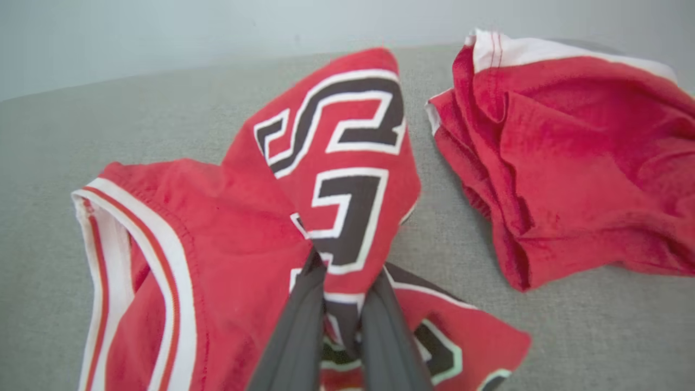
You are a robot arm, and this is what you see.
| distance from camera to point (630, 99) (centimeters) | 14.9 |
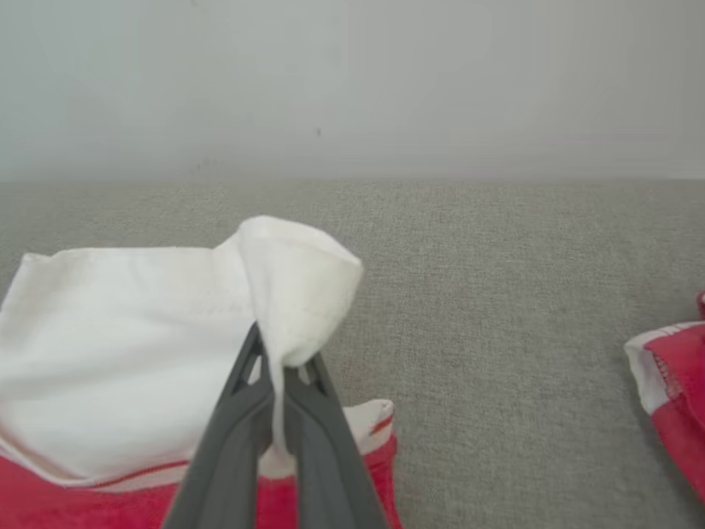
| distance from camera to point (627, 138) (centimeters) | 51.4 |
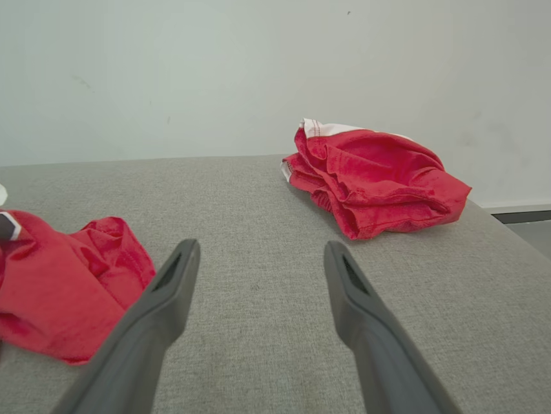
| distance from camera to point (506, 196) (centimeters) | 100.6 |
